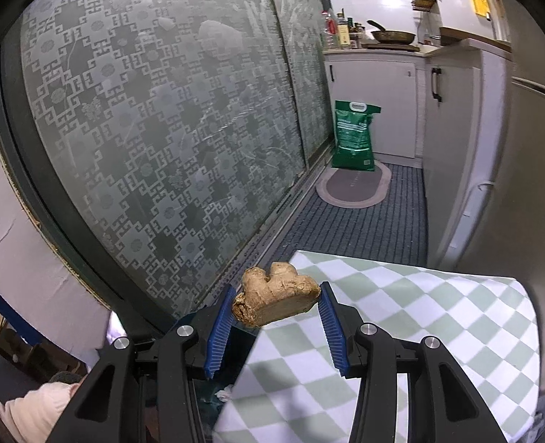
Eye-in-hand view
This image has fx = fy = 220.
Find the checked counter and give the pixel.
<404, 311>
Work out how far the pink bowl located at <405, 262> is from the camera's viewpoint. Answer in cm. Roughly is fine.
Not in view.
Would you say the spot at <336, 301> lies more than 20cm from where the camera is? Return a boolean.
False
